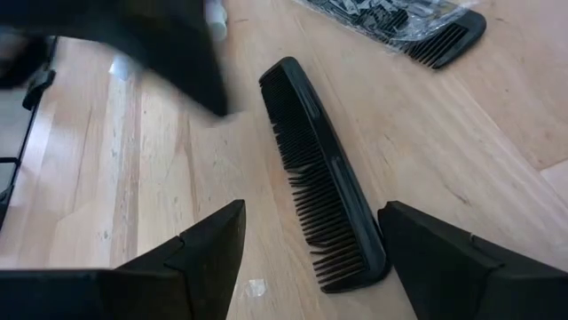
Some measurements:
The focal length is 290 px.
Determine the left-right offset of the black comb at x=321, y=176 from the fingertips. Answer in a sentence. -> The off-center distance of the black comb at x=321, y=176 from the gripper centerline is 0.6 cm to the right.
From the tips of the fingers, how far forward along the approach axis is the black comb at x=321, y=176? Answer in a sentence. -> Looking down the gripper's axis, the fingertips are behind the black comb at x=321, y=176 by 2.1 cm.
